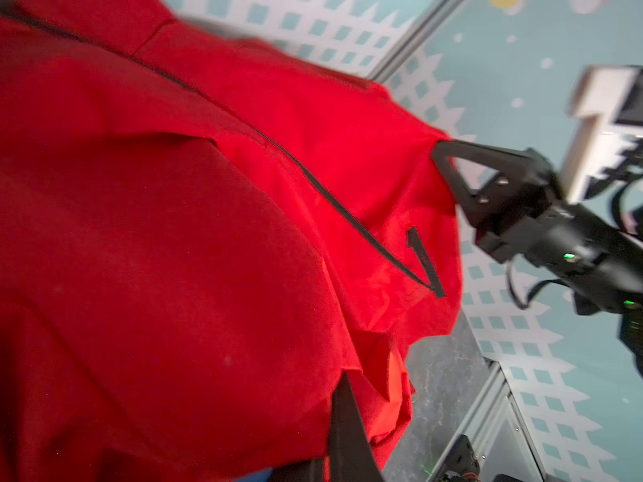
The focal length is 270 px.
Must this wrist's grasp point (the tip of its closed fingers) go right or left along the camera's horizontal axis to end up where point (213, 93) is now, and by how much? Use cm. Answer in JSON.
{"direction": "left", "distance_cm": 9.7}

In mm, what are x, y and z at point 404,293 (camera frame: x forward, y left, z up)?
(292, -90, -52)

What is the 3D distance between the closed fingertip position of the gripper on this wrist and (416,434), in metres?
0.495

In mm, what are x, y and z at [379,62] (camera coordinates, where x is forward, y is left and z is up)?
(638, -141, 403)

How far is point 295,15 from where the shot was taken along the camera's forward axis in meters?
0.424

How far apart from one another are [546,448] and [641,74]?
794 mm

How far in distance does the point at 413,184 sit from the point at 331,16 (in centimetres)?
36.7

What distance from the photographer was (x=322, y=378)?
3.08 inches

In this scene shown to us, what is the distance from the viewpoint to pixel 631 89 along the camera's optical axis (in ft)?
0.545

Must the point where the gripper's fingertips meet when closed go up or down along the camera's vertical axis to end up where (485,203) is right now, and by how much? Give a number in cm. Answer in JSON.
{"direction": "up", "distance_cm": 8.0}

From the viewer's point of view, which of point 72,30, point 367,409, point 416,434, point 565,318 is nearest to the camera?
point 367,409

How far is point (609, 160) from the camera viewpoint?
0.191 meters

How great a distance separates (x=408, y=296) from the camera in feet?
0.966

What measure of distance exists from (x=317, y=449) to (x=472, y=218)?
0.243 m

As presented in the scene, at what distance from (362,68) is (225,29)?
352mm

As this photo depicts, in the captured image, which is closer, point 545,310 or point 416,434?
point 416,434

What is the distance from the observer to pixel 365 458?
6.2 cm

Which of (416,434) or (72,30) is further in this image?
(416,434)

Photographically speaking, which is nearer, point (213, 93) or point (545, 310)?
point (213, 93)

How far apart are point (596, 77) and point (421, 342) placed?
472 mm

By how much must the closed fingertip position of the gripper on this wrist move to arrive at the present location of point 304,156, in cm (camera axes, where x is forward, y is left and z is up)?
(17.1, 1.8, 12.8)

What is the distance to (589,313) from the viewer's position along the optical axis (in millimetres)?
249

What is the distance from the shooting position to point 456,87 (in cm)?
56.1

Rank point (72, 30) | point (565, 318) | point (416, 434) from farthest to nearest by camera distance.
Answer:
point (565, 318) > point (416, 434) > point (72, 30)

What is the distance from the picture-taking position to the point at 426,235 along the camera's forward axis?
29.6 cm

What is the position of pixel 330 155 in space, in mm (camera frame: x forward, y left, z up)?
(269, -9, 81)

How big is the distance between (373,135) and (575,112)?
5.85 inches
